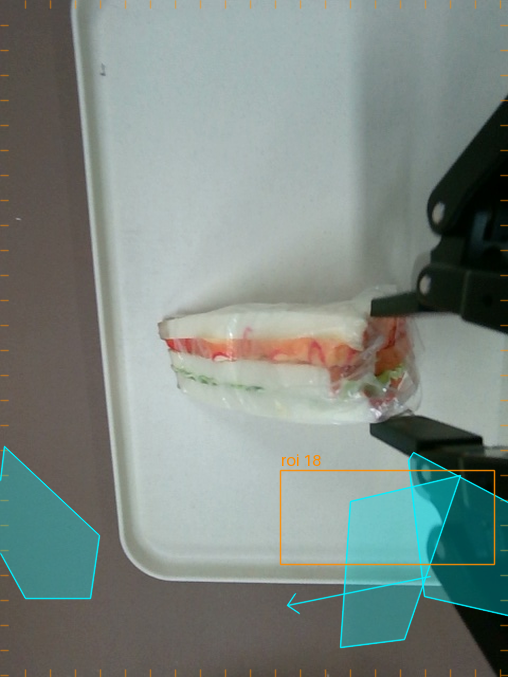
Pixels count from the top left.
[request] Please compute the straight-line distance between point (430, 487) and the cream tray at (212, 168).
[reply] 203 mm.
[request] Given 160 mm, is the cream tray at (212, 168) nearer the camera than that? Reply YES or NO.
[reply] NO.
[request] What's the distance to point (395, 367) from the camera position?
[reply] 168 mm.
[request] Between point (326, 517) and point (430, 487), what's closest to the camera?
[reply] Point (430, 487).
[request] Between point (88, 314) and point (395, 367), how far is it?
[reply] 193 mm.
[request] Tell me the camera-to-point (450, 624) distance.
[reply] 289 mm.
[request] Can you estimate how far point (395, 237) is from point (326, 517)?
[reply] 187 mm.
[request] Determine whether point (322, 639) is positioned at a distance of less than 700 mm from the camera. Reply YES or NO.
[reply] YES.
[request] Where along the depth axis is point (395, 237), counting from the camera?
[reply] 240 mm.
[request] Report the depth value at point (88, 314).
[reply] 263 mm.
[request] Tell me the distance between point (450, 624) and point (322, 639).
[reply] 91 mm.
